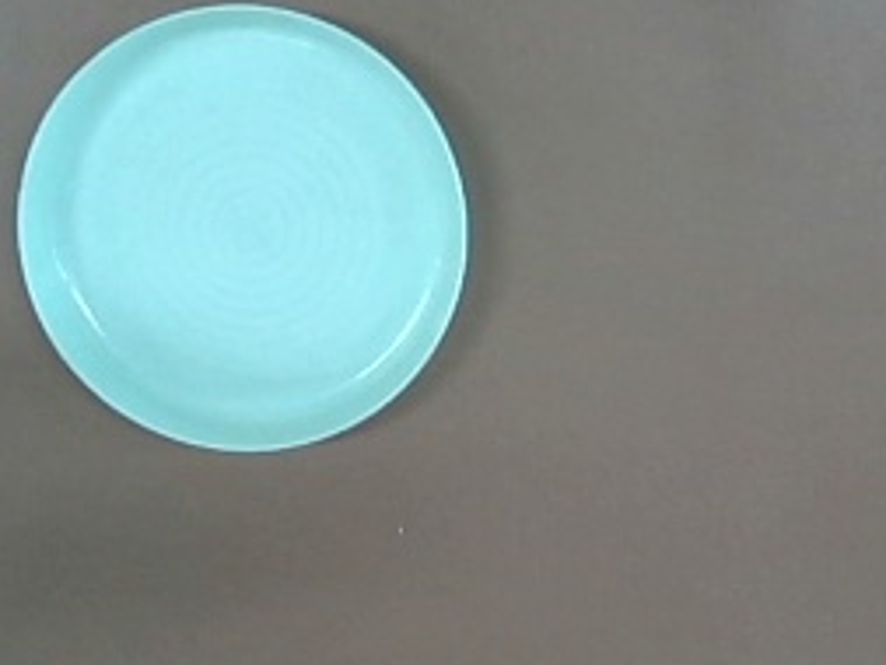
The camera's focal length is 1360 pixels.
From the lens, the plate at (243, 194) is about 0.567m away.
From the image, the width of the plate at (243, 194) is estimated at 0.186m.
